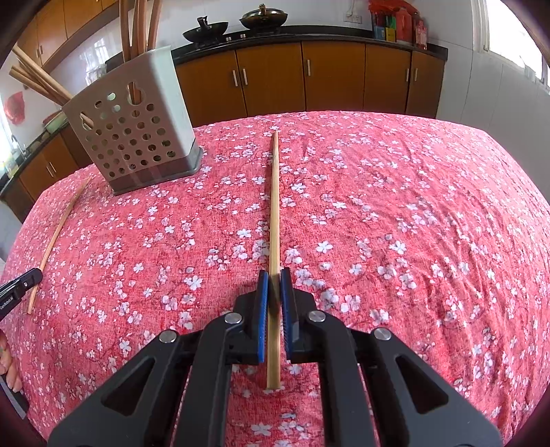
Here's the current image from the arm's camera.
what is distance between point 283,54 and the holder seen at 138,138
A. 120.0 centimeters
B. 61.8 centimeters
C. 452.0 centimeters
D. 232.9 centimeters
A
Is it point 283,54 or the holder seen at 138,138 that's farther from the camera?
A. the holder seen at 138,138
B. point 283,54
B
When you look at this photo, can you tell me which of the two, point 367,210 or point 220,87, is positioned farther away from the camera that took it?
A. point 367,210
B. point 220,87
B
